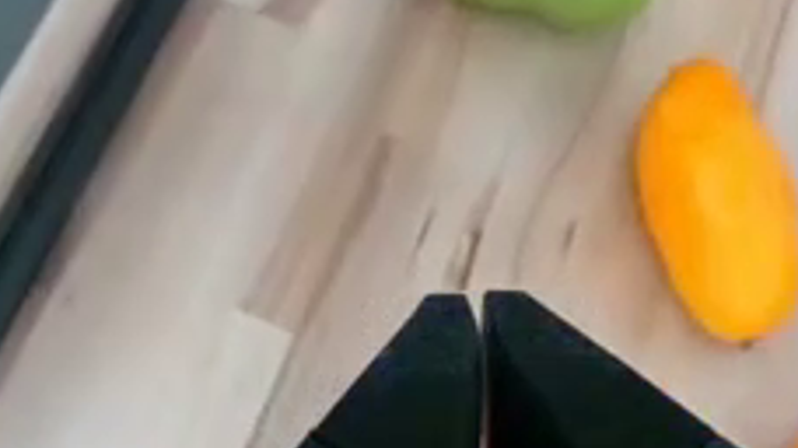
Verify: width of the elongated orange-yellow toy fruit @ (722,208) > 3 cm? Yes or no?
Yes
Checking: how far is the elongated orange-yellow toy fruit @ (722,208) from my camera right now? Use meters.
Roughly 0.43 m from the viewpoint.
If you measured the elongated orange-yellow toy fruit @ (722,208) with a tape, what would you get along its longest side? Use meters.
It measures roughly 0.10 m.
